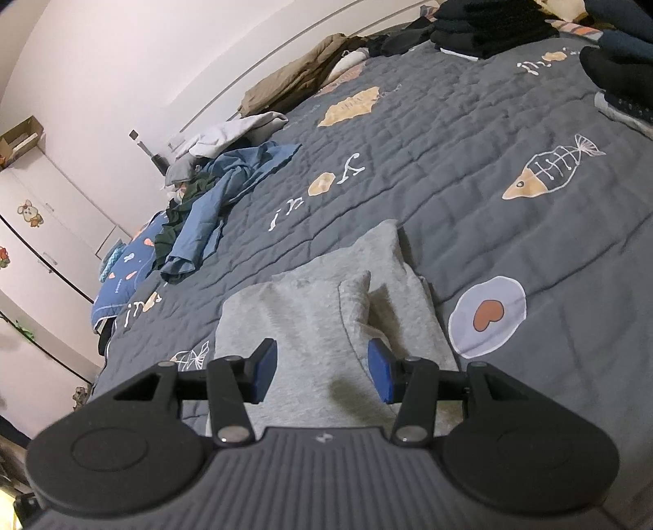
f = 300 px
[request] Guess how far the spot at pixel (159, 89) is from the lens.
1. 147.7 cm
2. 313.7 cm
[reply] 1. 147.7 cm
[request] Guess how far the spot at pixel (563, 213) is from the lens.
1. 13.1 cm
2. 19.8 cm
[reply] 2. 19.8 cm
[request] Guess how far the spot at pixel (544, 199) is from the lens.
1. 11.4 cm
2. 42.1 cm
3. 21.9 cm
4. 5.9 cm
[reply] 3. 21.9 cm
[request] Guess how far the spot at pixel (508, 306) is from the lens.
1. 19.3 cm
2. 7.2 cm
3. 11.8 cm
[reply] 1. 19.3 cm
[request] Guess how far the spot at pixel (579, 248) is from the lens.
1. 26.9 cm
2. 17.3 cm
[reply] 2. 17.3 cm
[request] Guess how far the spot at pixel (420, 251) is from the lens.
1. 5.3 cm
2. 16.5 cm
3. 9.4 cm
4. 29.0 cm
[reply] 4. 29.0 cm
